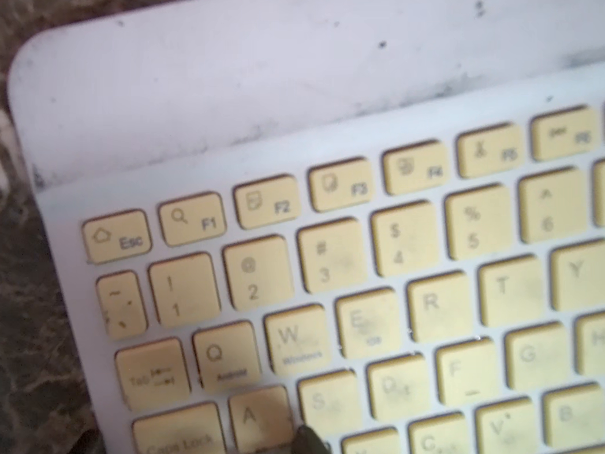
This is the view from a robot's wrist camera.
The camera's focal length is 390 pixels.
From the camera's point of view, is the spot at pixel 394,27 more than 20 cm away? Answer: no
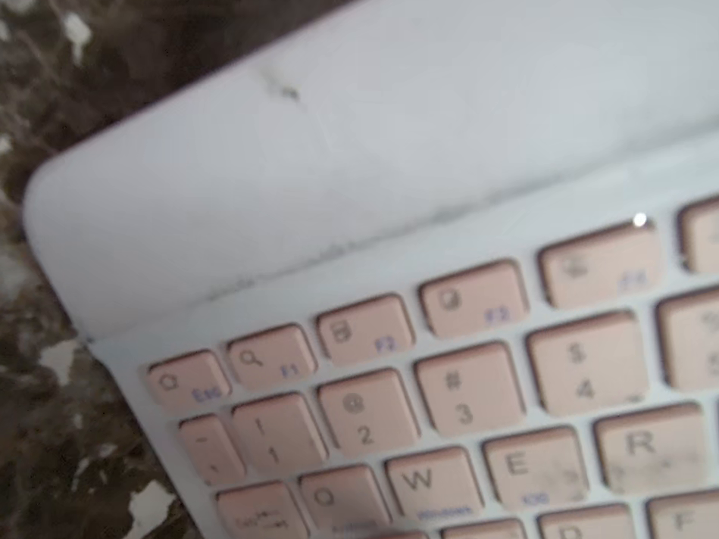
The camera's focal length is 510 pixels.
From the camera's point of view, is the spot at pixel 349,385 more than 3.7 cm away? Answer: yes
